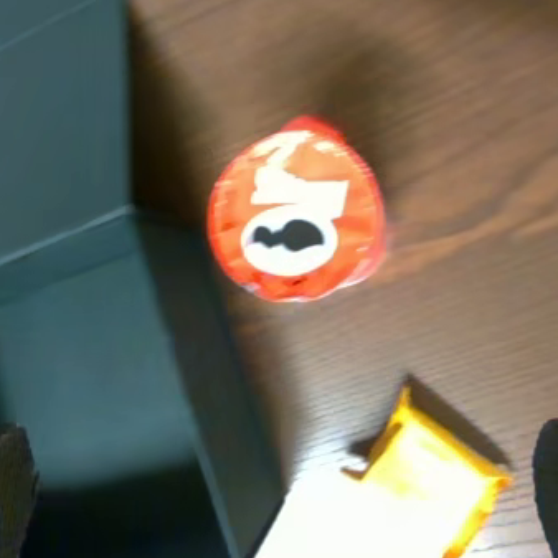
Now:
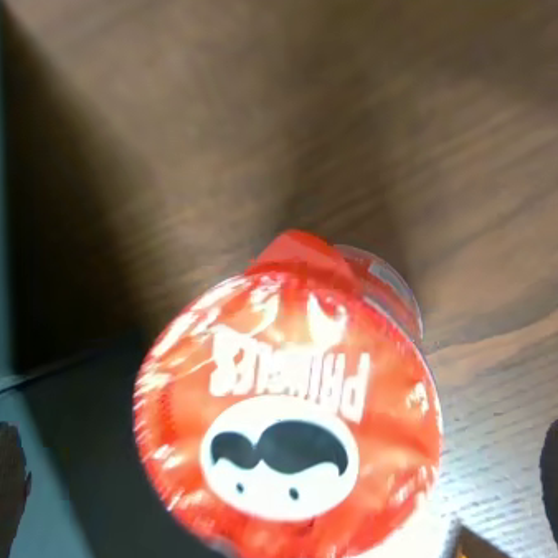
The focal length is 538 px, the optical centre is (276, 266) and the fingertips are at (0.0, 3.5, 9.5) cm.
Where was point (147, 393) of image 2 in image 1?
[219, 200]
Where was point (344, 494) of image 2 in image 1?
[322, 262]
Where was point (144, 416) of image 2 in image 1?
[215, 212]
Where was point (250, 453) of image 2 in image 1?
[271, 238]
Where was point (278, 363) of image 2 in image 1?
[293, 186]
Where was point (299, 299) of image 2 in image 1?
[308, 149]
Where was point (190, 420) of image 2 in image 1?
[239, 218]
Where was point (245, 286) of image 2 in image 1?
[278, 141]
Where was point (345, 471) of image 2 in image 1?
[325, 248]
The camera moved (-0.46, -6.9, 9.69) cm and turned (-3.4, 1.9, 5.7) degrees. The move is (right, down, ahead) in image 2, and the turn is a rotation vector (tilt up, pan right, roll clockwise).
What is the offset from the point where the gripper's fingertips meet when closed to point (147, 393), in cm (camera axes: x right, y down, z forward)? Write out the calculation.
Match in image 1: (219, 200)
Lens distortion: small
Without the rotation = (219, 200) rotated by (3.4, -1.9, -5.7) degrees = (192, 174)
Disparity in y = 174 - 393 = -219 px
Pixels from centre = 174 - 266 = -92 px
Depth = (focal length * move down - pixels from centre * move ahead) / disparity = (538 * (-6.9) - (-92) * 9.69) / (-219) = (-3712.2 - (-891.48)) / (-219) = -2820.72 / (-219) = 12.9 cm
Right of the camera = (x - centre x) * depth / focal length = (147 - 276) * 12.9 / 538 = -3.1 cm
Down from the camera = (y - centre y) * depth / focal length = (393 - 266) * 12.9 / 538 = 3.0 cm
Offset = (right, down, depth) - fingertips = (-3.1, 3.0, 12.9) - (0.0, 3.5, 9.5) = (-3.1, -0.5, 3.4) cm
Between the fingers? no
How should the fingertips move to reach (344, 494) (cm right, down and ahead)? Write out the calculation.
Match in image 1: (322, 262)
Lens distortion: small
Without the rotation = (322, 262) rotated by (3.4, -1.9, -5.7) degrees = (302, 226)
Disparity in y = 226 - 494 = -268 px
Pixels from centre = 226 - 266 = -40 px
Depth = (focal length * move down - pixels from centre * move ahead) / disparity = (538 * (-6.9) - (-40) * 9.69) / (-268) = (-3712.2 - (-387.6)) / (-268) = -3324.6 / (-268) = 12.4 cm
Right of the camera = (x - centre x) * depth / focal length = (344 - 276) * 12.4 / 538 = 1.6 cm
Down from the camera = (y - centre y) * depth / focal length = (494 - 266) * 12.4 / 538 = 5.3 cm
Offset = (right, down, depth) - fingertips = (1.6, 5.3, 12.4) - (0.0, 3.5, 9.5) = (1.6, 1.8, 2.9) cm
Between the fingers? no
